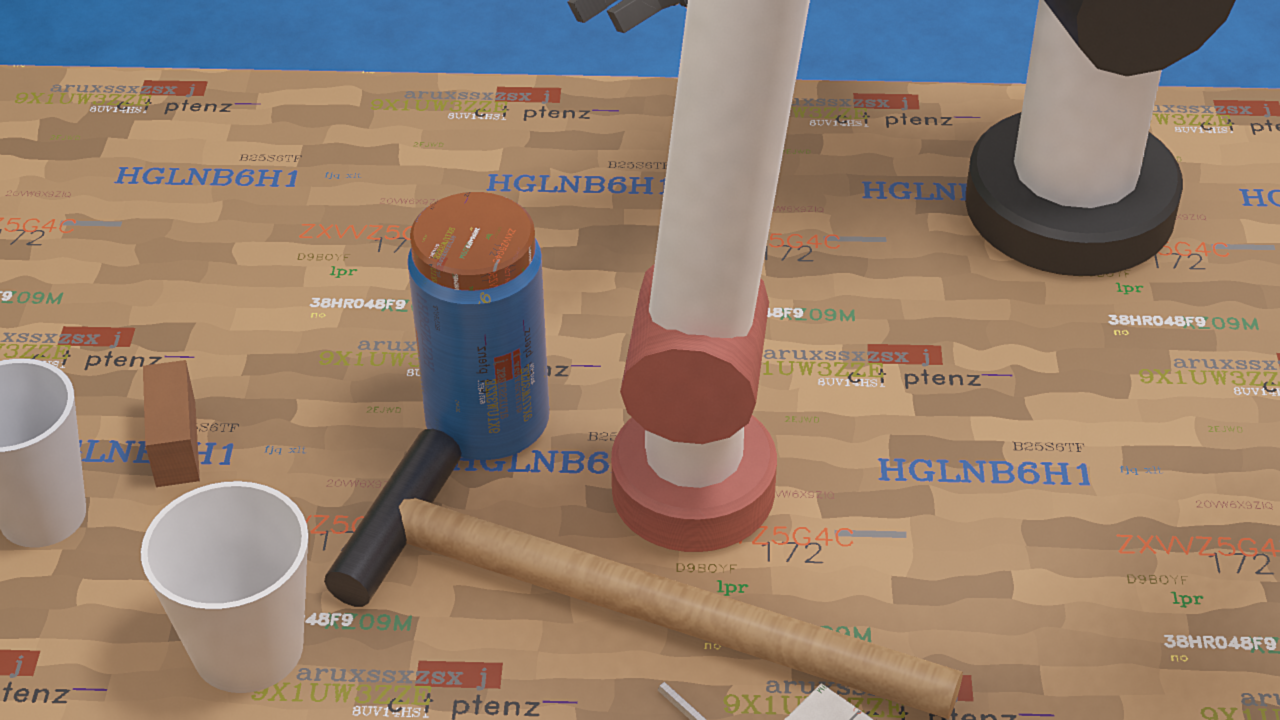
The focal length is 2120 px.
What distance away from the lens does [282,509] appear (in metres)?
1.062

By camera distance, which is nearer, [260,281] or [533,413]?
[533,413]

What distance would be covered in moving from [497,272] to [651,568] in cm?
18.1

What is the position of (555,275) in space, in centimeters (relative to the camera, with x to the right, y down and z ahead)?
(-5.2, -5.2, 129.8)

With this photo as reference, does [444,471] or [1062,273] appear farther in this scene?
[1062,273]

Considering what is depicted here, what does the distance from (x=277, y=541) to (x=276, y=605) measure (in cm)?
5.8

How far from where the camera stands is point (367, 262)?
1307mm

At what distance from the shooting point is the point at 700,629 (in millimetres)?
1084

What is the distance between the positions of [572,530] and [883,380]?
21.2 centimetres

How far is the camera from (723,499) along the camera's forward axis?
1.122 metres

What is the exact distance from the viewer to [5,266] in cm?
130.6

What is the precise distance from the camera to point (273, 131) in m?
1.398

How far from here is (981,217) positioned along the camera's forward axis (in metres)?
1.308

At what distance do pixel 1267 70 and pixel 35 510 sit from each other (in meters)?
2.094

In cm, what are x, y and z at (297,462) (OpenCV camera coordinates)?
(-19.3, 5.8, 119.0)

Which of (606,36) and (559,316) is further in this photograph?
(606,36)

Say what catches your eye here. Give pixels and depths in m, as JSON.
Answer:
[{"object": "hammer", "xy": [612, 586], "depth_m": 1.096}]

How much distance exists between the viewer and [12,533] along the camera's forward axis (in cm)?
113.9
